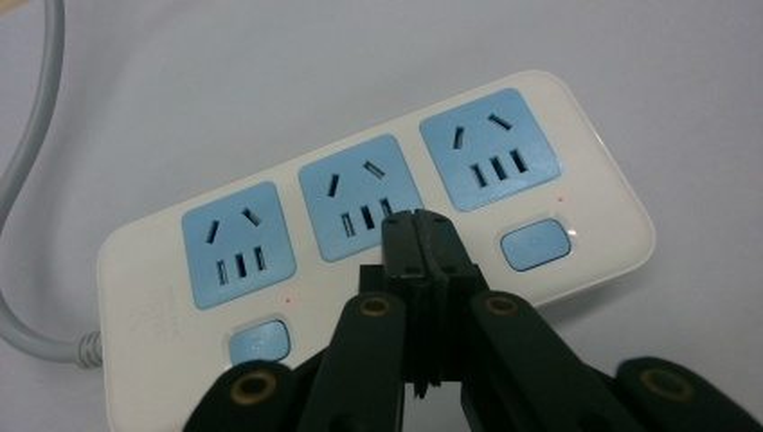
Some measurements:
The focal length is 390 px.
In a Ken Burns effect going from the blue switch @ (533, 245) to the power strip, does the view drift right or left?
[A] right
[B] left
B
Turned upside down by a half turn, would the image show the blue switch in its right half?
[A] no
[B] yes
A
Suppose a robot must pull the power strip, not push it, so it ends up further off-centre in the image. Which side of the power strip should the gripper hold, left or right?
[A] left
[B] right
A
